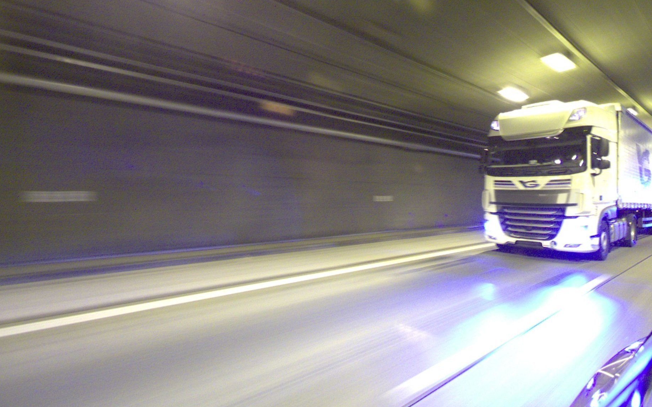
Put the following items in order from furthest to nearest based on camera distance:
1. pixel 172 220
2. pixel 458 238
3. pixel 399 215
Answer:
pixel 399 215
pixel 458 238
pixel 172 220

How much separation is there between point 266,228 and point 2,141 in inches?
237

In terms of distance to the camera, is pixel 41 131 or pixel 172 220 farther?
pixel 172 220

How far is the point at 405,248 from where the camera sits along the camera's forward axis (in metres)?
10.4

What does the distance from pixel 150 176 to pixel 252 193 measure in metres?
2.72

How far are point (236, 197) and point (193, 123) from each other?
7.14 feet

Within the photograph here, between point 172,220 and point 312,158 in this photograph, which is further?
point 312,158

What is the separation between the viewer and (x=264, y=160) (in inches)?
408

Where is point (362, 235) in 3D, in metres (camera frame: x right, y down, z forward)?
(1.26, 1.08, 12.30)

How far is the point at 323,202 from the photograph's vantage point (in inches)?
466

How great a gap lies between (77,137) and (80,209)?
1.47 metres

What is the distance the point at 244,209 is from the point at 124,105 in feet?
12.5

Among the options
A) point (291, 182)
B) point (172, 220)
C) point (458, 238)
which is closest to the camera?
point (172, 220)

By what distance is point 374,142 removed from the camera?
13.6 metres

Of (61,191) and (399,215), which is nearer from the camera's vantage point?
(61,191)

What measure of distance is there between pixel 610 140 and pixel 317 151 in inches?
303

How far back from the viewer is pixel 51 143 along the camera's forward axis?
7.15 m

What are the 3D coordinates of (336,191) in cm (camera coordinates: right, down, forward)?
(37, -39, 1223)

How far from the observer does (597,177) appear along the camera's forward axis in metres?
8.19

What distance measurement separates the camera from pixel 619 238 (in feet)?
31.6

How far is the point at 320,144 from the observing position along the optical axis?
11760 millimetres

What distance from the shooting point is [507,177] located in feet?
30.8

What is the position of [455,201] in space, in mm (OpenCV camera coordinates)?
(6302, -88, 17190)
